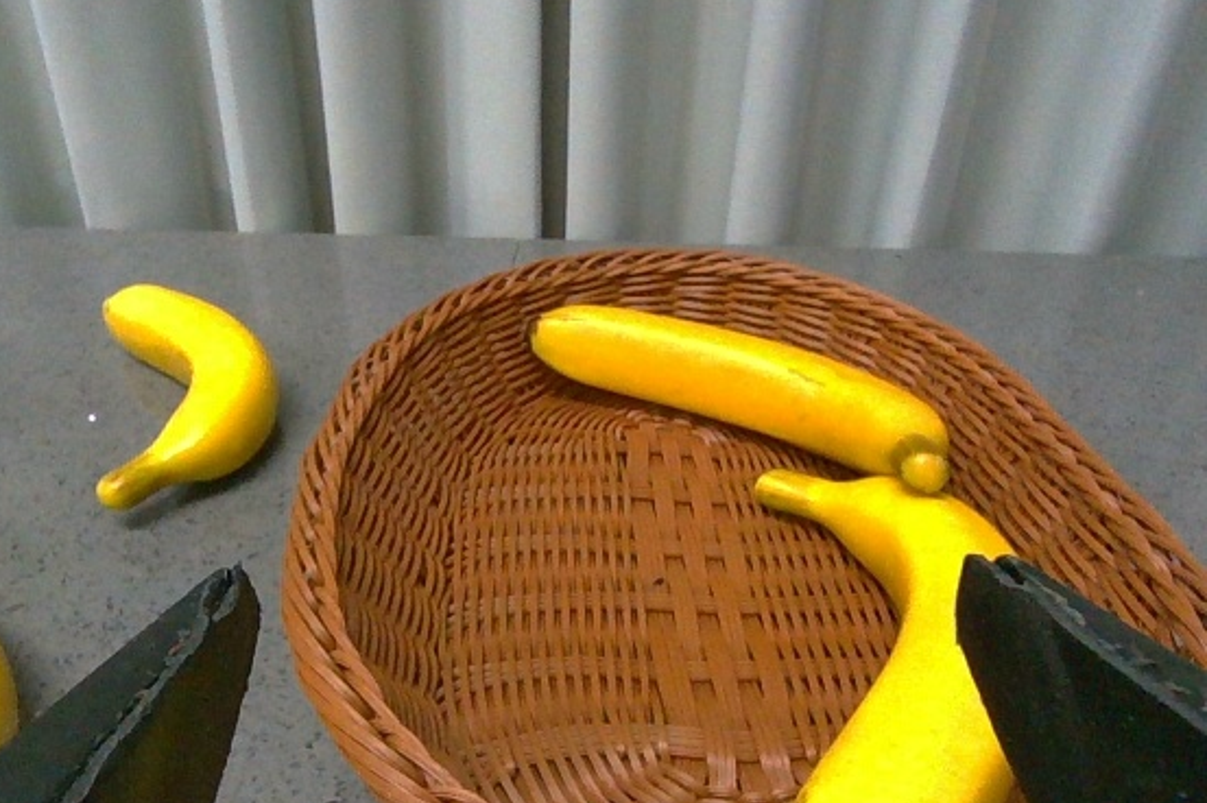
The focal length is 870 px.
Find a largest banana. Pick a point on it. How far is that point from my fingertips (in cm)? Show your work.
Where the fingertips would meet: at (577, 583), depth: about 10.0 cm
Largest banana: at (767, 387), depth: about 36.2 cm
Forward = object depth - fingertip depth = 36.2 - 10.0 = 26.2 cm
Right of the fingertips: about 9.9 cm
Down from the fingertips: about -2.3 cm
Distance = sqrt(forward^2 + right^2 + down^2) = sqrt(26.2^2 + 9.9^2 + (-2.3)^2) = 28.1 cm
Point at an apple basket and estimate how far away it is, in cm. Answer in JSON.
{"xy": [583, 662], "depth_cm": 27.9}
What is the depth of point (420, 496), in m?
0.33
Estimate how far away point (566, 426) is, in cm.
39.7
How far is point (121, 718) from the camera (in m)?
0.08
